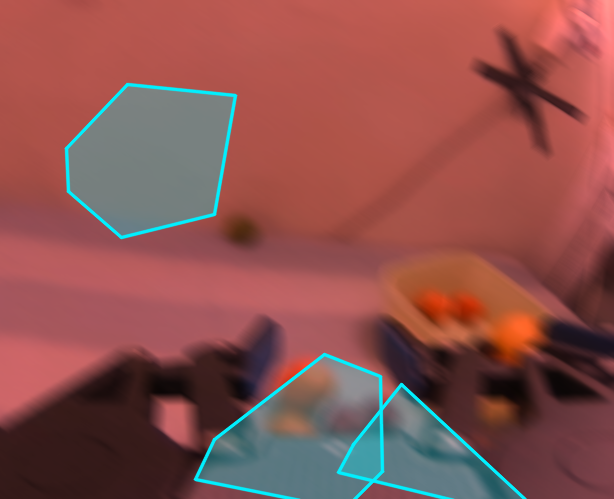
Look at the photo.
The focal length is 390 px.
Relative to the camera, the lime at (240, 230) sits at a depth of 0.39 m.
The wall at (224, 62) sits 0.31 m from the camera.
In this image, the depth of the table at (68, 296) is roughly 0.25 m.
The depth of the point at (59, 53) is 0.26 m.
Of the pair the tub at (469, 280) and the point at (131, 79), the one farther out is the tub at (469, 280).
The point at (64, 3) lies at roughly 0.23 m from the camera.
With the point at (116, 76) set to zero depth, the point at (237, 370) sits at -0.19 m.
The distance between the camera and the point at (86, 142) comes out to 0.32 m.
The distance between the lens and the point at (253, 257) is 0.38 m.
